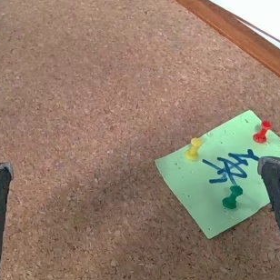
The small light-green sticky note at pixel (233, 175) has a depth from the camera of 0.194 m.
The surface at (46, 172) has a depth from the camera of 0.193 m.
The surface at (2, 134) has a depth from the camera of 0.208 m.
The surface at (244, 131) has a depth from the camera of 0.211 m.
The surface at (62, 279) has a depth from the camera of 0.159 m.
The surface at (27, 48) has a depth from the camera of 0.255 m.
